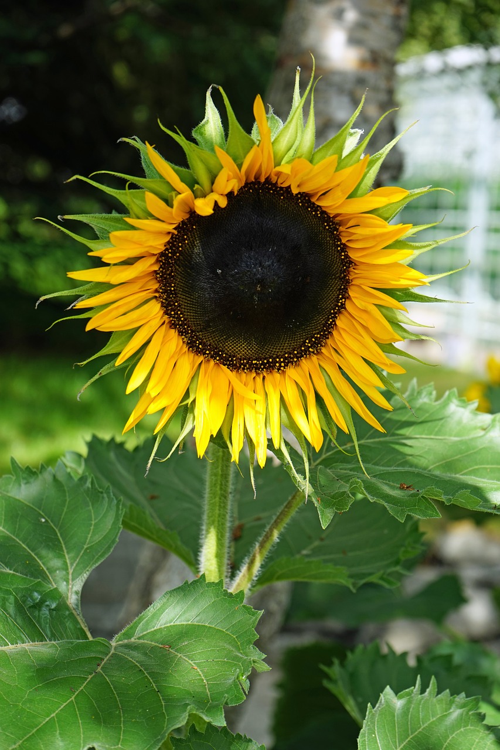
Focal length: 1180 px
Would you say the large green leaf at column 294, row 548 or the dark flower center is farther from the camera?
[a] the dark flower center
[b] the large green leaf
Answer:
b
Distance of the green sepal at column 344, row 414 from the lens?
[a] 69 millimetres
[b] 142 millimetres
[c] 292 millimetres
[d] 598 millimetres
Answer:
d
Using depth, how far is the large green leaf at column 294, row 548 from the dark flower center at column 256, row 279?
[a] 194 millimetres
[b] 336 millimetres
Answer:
a
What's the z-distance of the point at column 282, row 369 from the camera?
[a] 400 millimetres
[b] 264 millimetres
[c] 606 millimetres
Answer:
c
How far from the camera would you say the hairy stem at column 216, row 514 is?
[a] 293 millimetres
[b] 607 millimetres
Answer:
b
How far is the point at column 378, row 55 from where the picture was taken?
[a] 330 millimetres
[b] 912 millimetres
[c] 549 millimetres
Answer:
b
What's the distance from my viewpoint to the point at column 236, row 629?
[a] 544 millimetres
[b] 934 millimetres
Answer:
a
